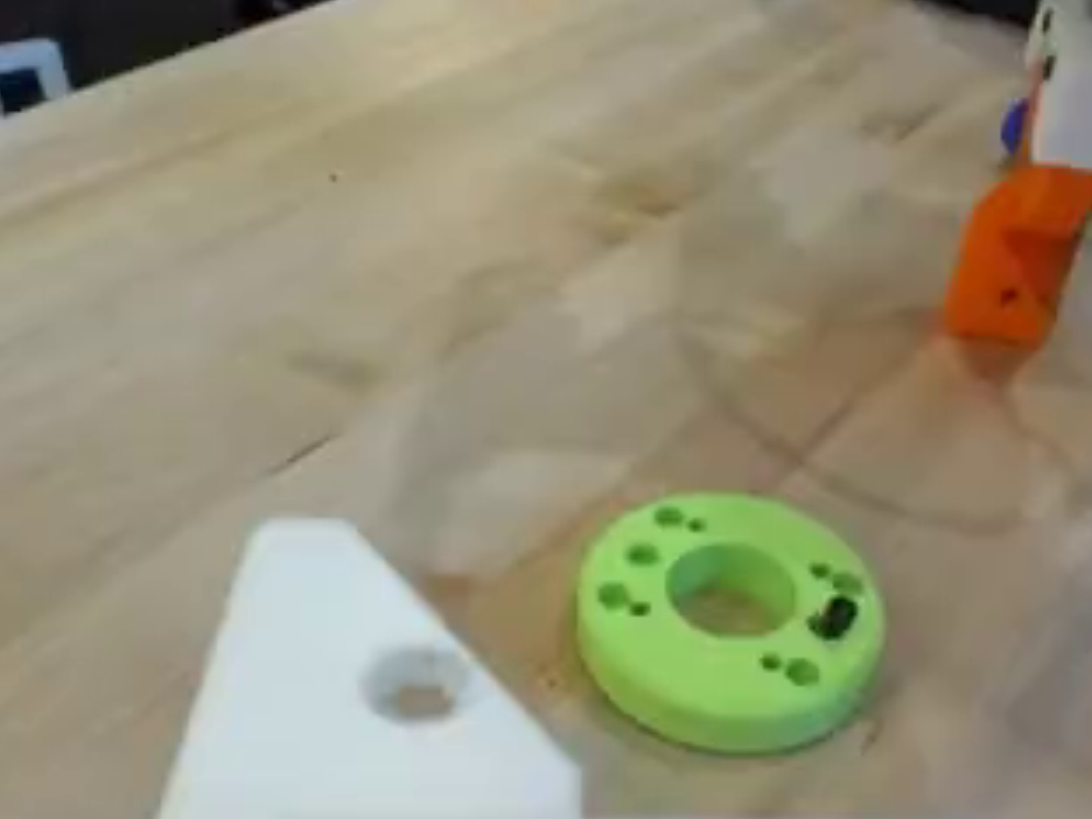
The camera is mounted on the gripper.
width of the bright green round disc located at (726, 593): 0.09 meters
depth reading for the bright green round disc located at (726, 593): 0.39 meters
